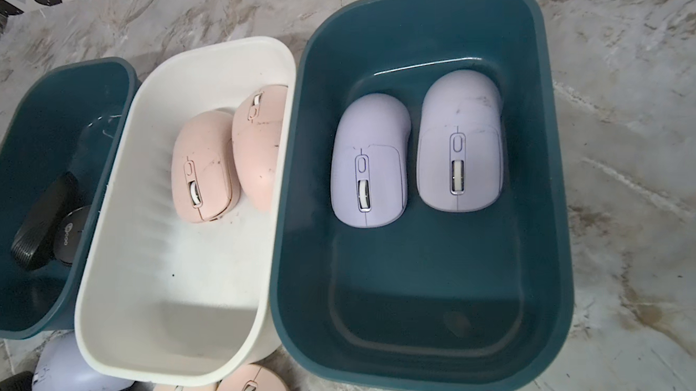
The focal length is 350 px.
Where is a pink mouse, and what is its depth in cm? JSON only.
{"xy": [257, 128], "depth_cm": 29.0}
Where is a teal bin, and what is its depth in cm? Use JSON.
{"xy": [428, 303], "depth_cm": 24.3}
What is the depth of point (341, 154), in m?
0.26
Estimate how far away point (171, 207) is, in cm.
33.6
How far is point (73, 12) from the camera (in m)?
0.52
